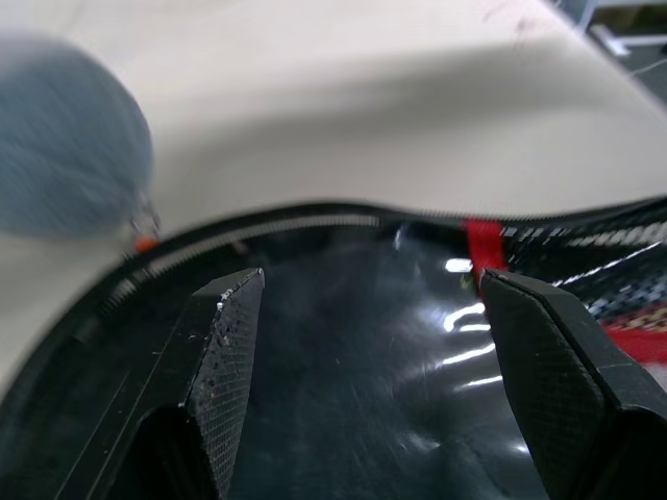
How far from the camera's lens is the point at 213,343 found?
6.7cm

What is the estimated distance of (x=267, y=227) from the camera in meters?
0.150

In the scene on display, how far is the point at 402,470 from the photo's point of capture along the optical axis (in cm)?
10.4

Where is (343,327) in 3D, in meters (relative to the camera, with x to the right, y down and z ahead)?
(0.003, 0.024, 0.131)

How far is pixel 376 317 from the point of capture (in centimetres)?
13.3

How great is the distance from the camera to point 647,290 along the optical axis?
129mm

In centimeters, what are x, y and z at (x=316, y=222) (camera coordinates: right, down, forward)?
(-0.6, -1.2, 15.1)

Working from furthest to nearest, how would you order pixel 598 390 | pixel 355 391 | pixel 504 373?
pixel 355 391, pixel 504 373, pixel 598 390

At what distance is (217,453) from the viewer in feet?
0.213

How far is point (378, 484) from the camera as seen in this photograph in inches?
3.98

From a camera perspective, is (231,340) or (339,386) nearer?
(231,340)

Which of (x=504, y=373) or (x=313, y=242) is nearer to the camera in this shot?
(x=504, y=373)

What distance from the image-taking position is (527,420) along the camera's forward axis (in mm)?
76

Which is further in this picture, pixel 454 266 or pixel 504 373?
pixel 454 266

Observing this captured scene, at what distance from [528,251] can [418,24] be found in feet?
0.708

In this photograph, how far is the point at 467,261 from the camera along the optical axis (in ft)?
0.463

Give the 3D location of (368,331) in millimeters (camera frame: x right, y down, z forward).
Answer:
(11, 25, 130)

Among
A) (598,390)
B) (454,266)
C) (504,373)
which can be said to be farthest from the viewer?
(454,266)

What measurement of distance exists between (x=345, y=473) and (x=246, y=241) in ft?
0.269

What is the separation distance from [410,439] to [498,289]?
48 mm

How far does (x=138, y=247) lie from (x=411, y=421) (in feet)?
0.367

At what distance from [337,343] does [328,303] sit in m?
0.014

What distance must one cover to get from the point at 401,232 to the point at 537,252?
4.8 centimetres
